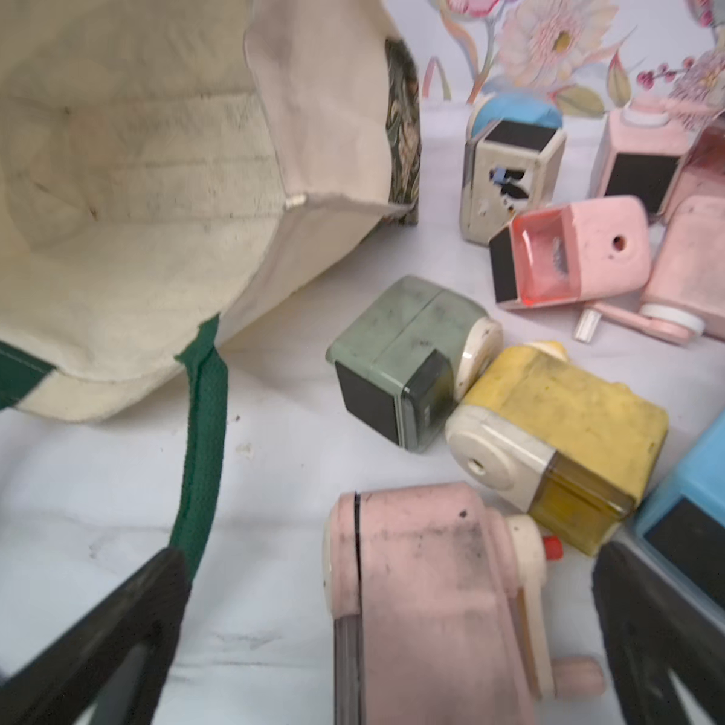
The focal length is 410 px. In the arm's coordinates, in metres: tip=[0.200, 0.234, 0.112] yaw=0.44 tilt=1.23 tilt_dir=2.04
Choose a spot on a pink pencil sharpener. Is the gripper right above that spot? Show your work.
Pink pencil sharpener: pixel (573, 252)
Going straight down, the gripper lands at: (400, 628)
Gap right in the image ≈ 0.103 m
Gap up in the image ≈ 0.168 m
Image right, in the arm's axes = (cos(yaw), sin(yaw)) = (cos(0.44), sin(0.44)) = (0.905, 0.426)
Image up, in the arm's axes = (-sin(yaw), cos(yaw)) = (-0.426, 0.905)
Move = gap right · image right + gap up · image up = 0.103 · (0.905, 0.426) + 0.168 · (-0.426, 0.905) = (0.022, 0.196) m
Goal = tip + move = (0.200, 0.234) + (0.022, 0.196) = (0.222, 0.430) m
Length of the move = √(0.022² + 0.196²) = 0.197 m
Lined up (within 0.02 m)? 0.197 ≥ 0.02, so no
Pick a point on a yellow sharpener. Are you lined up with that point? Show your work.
Yellow sharpener: pixel (552, 434)
Going straight down, the gripper lands at: (400, 628)
Gap right in the image ≈ 0.068 m
Gap up in the image ≈ 0.069 m
Image right, in the arm's axes = (cos(yaw), sin(yaw)) = (cos(0.44), sin(0.44)) = (0.905, 0.426)
Image up, in the arm's axes = (-sin(yaw), cos(yaw)) = (-0.426, 0.905)
Move = gap right · image right + gap up · image up = 0.068 · (0.905, 0.426) + 0.069 · (-0.426, 0.905) = (0.032, 0.091) m
Goal = tip + move = (0.200, 0.234) + (0.032, 0.091) = (0.232, 0.325) m
Length of the move = √(0.032² + 0.091²) = 0.096 m
Lined up (within 0.02 m)? 0.096 ≥ 0.02, so no
